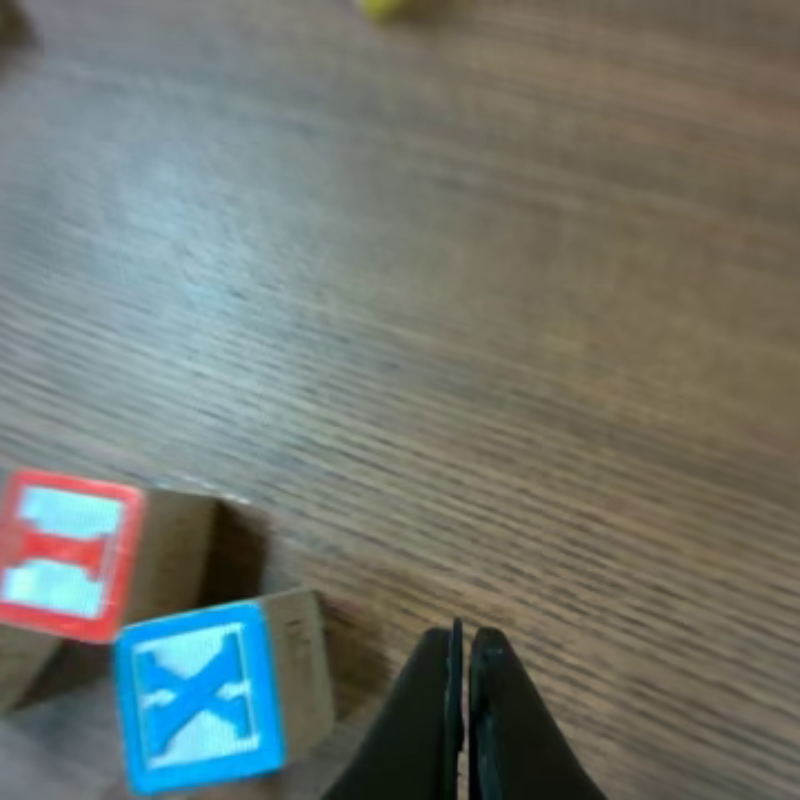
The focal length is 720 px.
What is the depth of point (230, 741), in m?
0.128
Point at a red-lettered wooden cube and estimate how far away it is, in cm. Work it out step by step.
Pixel: (98, 552)
Edges: (85, 638), (109, 482)
Span in pixels = sqrt((109 - 85)^2 + (638 - 482)^2) = 158 px
True span: about 3.0 cm
Depth = focal length * true span / span in pixels = 720 * 3.0 / 158 = 13.7 cm
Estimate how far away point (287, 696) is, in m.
0.134
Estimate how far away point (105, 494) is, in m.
0.141
